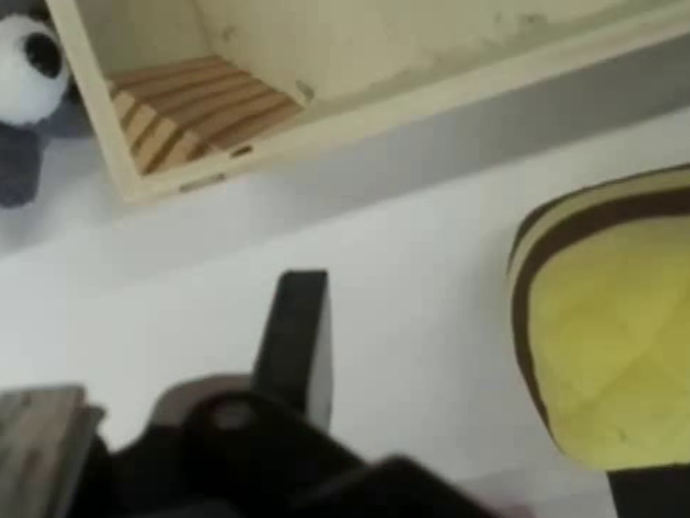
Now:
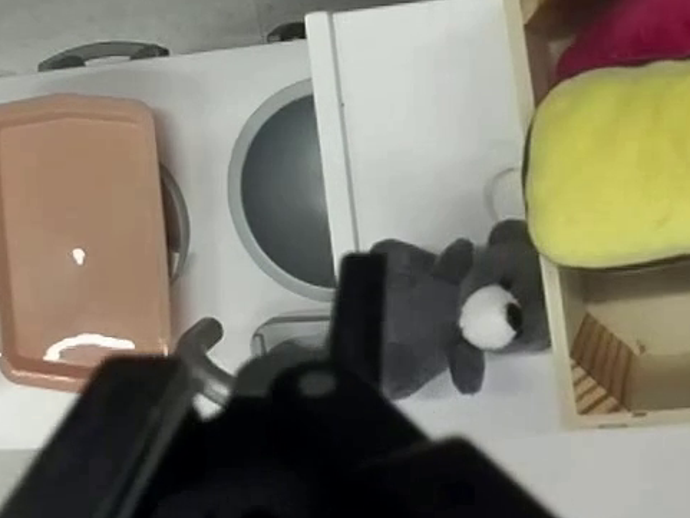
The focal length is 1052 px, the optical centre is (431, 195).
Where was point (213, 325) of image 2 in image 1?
out of view
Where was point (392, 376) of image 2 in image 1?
out of view
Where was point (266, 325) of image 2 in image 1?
hidden
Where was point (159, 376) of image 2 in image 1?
on the gripper
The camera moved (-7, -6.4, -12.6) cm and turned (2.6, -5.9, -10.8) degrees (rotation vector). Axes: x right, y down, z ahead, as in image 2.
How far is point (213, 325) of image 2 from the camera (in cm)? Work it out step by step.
Match in image 1: out of view, so can't triangulate
Depth ≈ 71.0 cm
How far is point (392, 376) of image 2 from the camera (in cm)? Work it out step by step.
Match in image 1: out of view, so can't triangulate
Depth ≈ 34.5 cm
